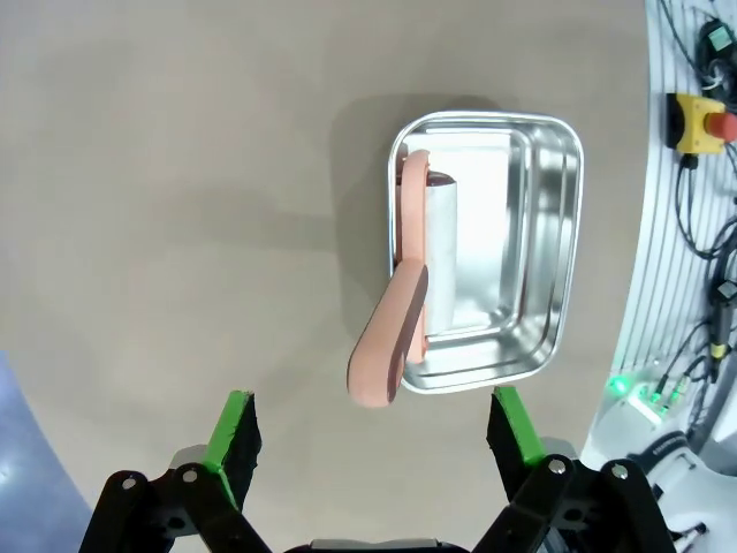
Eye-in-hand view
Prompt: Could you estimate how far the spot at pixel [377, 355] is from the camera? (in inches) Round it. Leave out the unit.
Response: 6

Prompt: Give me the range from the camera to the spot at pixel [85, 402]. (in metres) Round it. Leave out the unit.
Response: 0.31

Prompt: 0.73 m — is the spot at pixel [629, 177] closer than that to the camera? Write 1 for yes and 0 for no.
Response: 1

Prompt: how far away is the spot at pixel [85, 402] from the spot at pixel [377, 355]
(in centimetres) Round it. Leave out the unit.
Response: 31

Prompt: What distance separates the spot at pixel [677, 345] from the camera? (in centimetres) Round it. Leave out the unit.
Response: 61

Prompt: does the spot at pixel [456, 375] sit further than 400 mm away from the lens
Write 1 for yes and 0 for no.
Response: 0

